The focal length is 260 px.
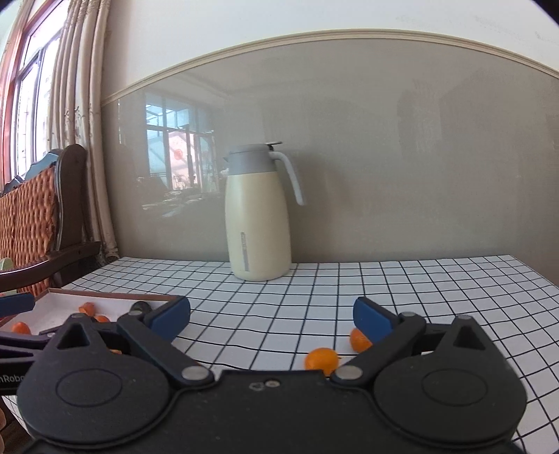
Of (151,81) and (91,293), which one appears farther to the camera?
(151,81)

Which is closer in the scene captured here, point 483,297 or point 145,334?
point 145,334

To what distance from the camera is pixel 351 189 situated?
0.568 m

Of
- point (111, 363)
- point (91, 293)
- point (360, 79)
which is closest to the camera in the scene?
point (111, 363)

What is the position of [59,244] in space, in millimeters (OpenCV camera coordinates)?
(-658, 24, 603)

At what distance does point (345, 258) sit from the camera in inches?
23.82

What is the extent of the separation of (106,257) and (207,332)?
0.631 m

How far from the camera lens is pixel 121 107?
678 mm

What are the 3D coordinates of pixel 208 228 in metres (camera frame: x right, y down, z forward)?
(-0.175, -0.023, 0.685)

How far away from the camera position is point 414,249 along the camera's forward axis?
0.556 meters

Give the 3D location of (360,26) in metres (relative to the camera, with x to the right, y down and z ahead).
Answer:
(0.215, -0.523, 0.463)

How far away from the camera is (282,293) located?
466 mm

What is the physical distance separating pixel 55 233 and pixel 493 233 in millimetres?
1248

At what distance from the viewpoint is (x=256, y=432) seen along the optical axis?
1.55 inches

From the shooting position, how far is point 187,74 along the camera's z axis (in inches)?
23.63

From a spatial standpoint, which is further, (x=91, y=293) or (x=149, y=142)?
(x=149, y=142)

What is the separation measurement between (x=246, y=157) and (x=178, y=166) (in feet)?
0.942

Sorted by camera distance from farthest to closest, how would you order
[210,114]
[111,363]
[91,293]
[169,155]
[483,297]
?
[169,155]
[210,114]
[91,293]
[483,297]
[111,363]

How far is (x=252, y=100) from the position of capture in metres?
0.576

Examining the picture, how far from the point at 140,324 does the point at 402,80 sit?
65.6 centimetres

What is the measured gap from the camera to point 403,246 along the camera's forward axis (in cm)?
56.2

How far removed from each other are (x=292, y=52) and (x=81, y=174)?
0.743 meters

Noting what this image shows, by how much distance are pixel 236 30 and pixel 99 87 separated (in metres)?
0.515
